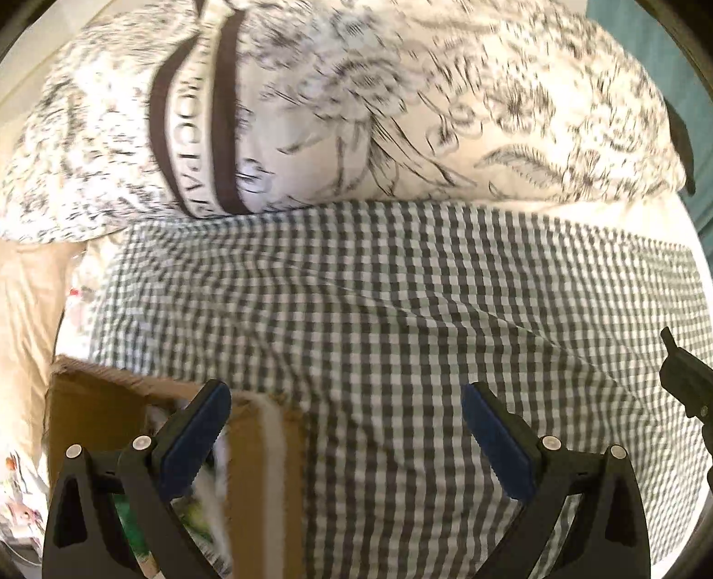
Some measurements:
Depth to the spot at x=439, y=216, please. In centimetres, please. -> about 30.2 centimetres
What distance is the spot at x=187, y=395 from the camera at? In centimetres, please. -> about 11.8 centimetres
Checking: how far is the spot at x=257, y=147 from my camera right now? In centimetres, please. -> about 26.8 centimetres
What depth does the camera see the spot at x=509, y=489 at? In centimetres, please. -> about 6.0 centimetres
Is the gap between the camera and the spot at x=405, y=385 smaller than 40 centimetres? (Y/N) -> Y
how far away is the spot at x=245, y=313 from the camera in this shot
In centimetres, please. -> about 28.1 centimetres
